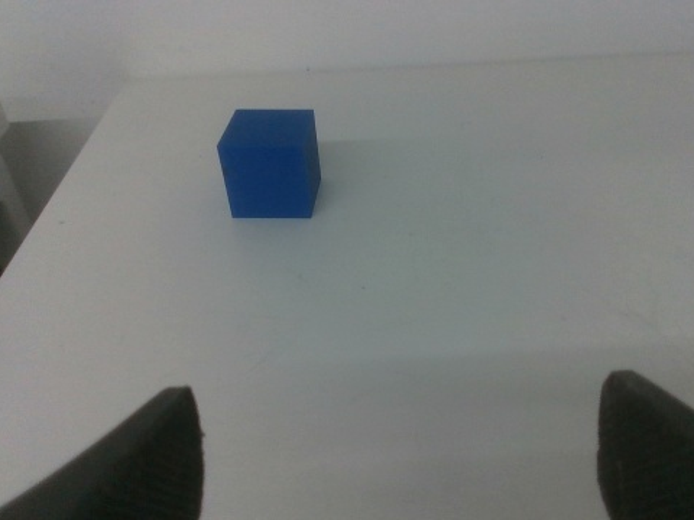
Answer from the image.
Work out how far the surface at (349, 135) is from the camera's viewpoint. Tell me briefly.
Approximately 494 millimetres.
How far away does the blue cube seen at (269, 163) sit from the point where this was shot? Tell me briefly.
Depth: 373 millimetres.
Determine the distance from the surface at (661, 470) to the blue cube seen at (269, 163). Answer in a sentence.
That's roughly 307 millimetres.
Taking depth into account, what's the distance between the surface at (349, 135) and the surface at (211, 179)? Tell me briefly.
110 millimetres or so.
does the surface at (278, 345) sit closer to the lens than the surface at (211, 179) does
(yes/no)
yes
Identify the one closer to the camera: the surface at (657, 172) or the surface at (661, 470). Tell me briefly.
Going with the surface at (661, 470).
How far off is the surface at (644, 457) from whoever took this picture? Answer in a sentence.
It's 97 millimetres away.
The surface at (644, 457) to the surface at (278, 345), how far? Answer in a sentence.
It comes to 231 millimetres.
